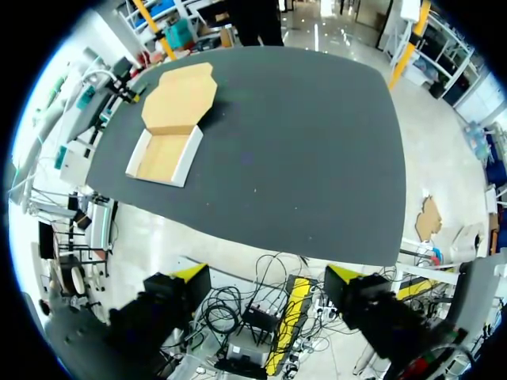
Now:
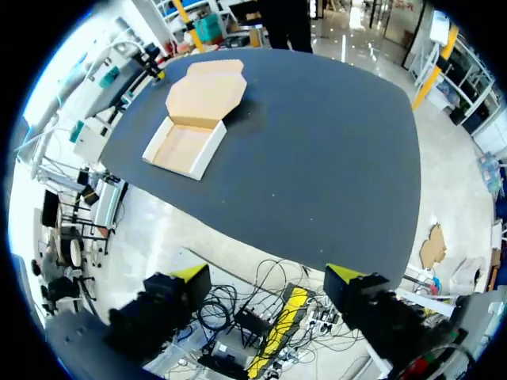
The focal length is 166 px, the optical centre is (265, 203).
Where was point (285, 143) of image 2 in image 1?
[262, 138]
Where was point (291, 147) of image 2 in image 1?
[268, 141]
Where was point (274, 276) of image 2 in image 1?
[274, 270]
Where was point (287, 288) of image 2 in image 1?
[288, 280]
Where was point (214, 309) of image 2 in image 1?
[221, 313]
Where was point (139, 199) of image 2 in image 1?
[131, 216]
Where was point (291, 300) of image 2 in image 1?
[294, 291]
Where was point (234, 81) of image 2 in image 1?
[205, 84]
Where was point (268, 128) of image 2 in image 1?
[244, 126]
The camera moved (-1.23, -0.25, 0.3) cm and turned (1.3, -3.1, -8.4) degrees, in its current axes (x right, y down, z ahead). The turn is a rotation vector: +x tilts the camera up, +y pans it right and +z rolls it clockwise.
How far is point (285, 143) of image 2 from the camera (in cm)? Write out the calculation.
Same point in image 1: (262, 138)
Lens distortion: small
With the camera's turn undone = (262, 138) rotated by (-1.3, 3.1, 8.4) degrees = (280, 143)
Parallax in x = 280 − 285 = -5 px, too small to triangulate
Depth ≈ 34.6 cm
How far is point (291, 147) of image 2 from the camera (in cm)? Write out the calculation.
Same point in image 1: (268, 141)
Lens distortion: small
With the camera's turn undone = (268, 141) rotated by (-1.3, 3.1, 8.4) degrees = (286, 147)
Parallax in x = 286 − 291 = -5 px, too small to triangulate
Depth ≈ 34.2 cm
